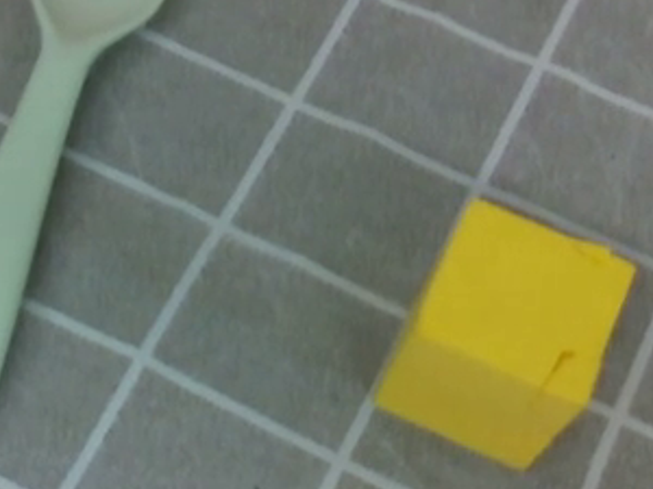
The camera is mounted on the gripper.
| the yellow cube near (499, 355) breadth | 4 cm. |
